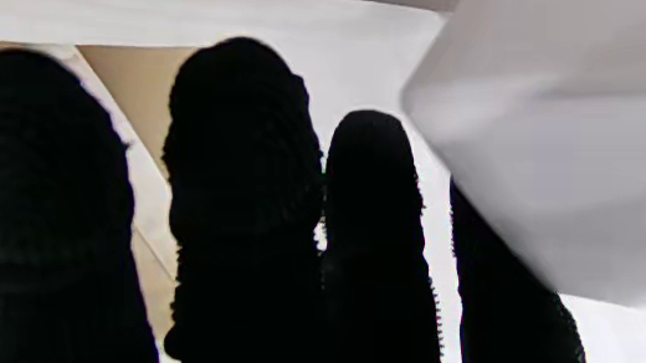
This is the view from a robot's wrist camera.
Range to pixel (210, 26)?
528mm.
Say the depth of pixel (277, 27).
568mm.
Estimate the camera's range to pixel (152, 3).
502mm.
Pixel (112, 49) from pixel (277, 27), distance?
147mm.
